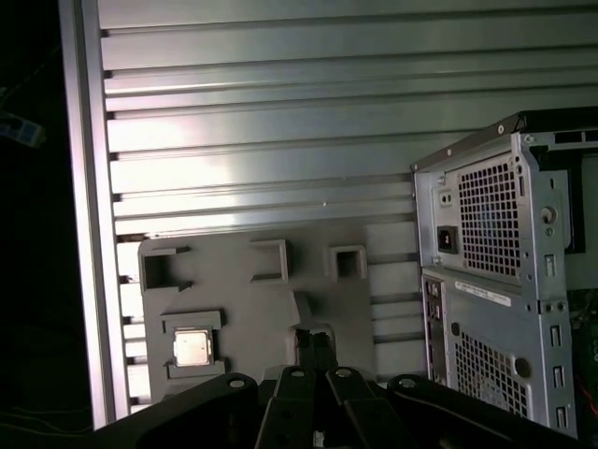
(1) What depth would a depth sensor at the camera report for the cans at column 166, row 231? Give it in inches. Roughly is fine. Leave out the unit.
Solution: No cans in this image.
(2) Is the point at column 443, row 361 more than 6 in from where the picture was taken? Answer yes or no.
Solution: Yes.
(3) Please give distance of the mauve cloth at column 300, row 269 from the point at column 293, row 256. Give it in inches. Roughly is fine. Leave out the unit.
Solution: Not visible.
(4) What's the 3D distance the point at column 579, row 61 to the point at column 104, row 277? Give it in inches. Roughly is fine. Leave out the unit.
Solution: 20
(5) Where in the image do you see a grey fixture plate, and how far from the camera (in inches)?
Solution: column 242, row 309, 14 in
